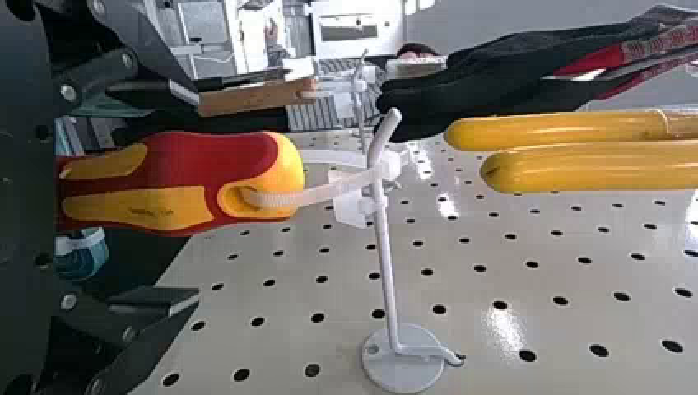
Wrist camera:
pixel of the screwdriver handle: (165, 183)
